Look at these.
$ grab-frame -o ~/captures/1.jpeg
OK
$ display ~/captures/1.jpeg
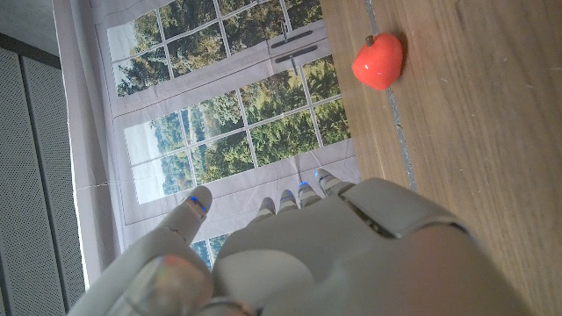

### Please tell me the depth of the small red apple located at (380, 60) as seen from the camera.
239 mm.

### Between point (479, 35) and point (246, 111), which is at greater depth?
Point (246, 111).

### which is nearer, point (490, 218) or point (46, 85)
Point (490, 218).

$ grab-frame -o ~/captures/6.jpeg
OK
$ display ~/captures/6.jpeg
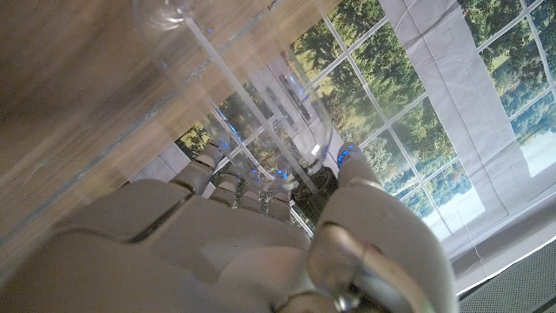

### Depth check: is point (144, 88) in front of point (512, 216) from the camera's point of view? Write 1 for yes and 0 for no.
1

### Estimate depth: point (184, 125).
382 mm.

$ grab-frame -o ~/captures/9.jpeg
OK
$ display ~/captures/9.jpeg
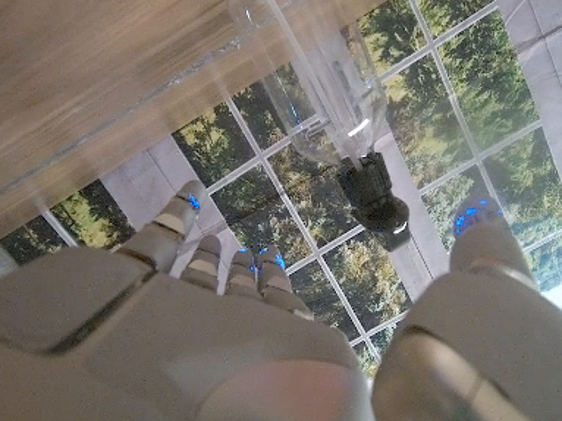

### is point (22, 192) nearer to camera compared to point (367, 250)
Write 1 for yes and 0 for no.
1

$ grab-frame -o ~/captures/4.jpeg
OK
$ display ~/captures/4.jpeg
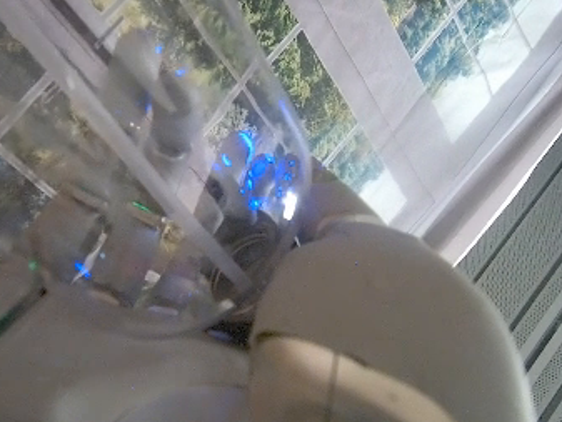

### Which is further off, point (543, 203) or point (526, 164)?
Point (543, 203).

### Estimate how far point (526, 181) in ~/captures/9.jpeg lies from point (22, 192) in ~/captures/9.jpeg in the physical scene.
751 mm.

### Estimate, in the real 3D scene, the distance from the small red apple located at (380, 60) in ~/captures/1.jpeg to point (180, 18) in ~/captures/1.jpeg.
664 mm.

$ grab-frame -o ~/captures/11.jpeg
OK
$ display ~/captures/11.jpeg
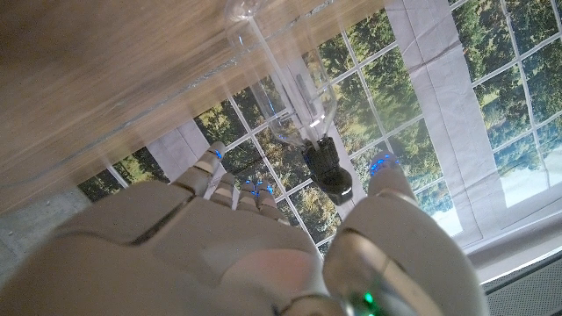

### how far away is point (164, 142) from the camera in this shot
542 mm.

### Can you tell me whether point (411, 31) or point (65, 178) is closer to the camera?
Point (65, 178).

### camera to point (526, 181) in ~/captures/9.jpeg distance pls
562 mm.

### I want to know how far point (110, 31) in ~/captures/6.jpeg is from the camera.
90 mm.

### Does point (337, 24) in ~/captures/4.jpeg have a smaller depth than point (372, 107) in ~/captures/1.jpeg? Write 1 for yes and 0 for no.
0

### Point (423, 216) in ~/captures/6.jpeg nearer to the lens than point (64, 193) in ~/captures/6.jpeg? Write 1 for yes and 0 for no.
0

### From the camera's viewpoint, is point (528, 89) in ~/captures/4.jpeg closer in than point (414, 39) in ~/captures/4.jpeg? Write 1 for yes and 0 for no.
0

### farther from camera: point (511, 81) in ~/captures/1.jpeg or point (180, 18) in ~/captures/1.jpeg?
Point (180, 18) in ~/captures/1.jpeg.

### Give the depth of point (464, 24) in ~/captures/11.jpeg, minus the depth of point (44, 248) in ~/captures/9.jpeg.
-141 mm.

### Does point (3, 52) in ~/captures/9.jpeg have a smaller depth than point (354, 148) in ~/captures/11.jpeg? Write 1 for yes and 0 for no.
1

